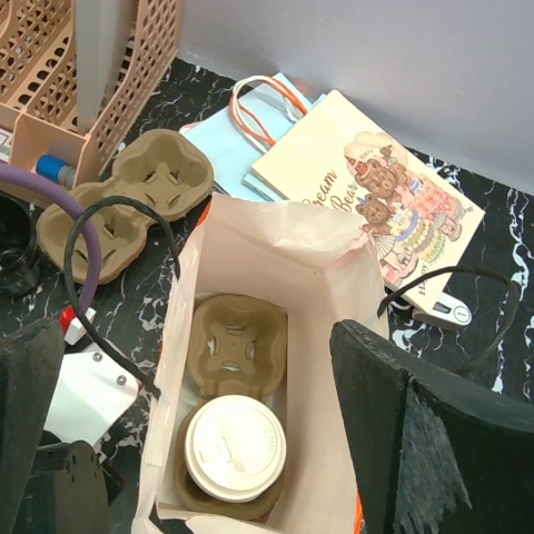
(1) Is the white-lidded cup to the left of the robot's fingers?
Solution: No
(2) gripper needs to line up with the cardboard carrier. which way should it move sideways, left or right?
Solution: right
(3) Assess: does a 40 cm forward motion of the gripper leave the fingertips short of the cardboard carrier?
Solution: No
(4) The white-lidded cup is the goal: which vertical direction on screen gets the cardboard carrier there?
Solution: down
